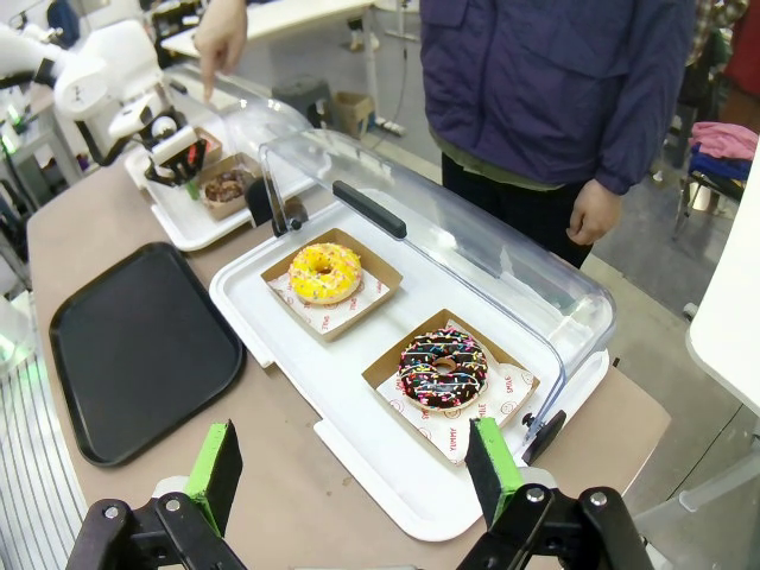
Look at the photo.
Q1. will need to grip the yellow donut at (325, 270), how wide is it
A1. Just about 94 millimeters.

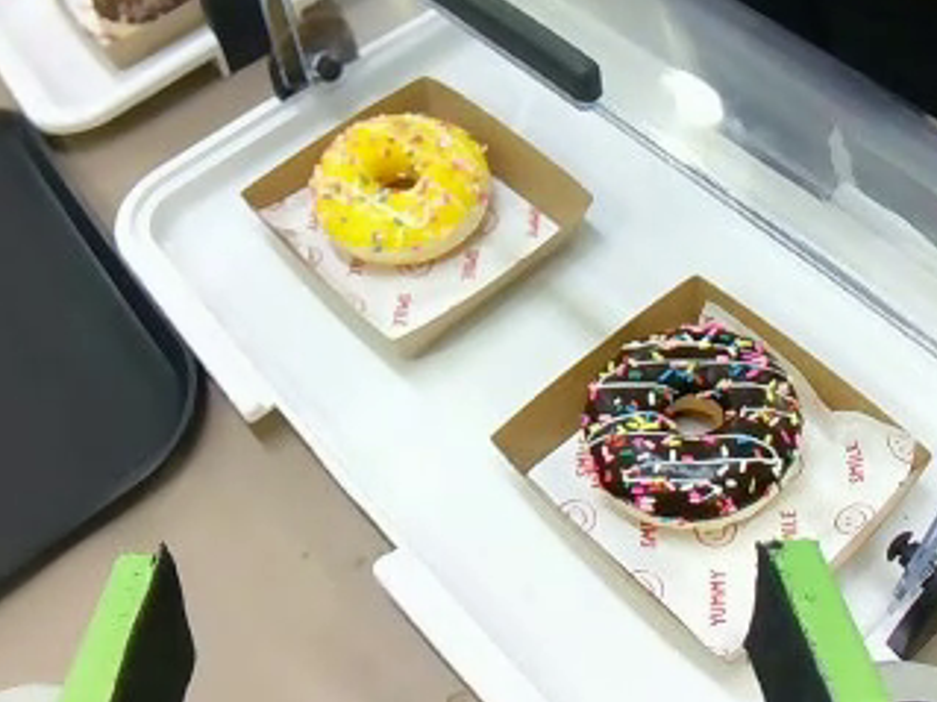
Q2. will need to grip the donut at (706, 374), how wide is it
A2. Just about 89 millimeters.

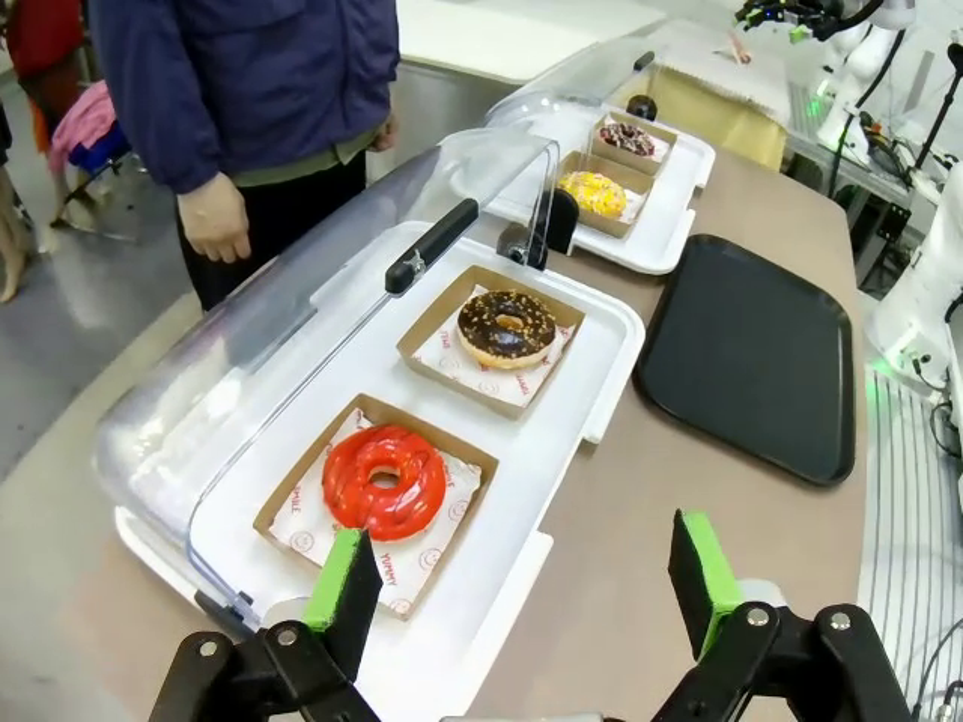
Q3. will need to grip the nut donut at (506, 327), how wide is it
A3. Just about 93 millimeters.

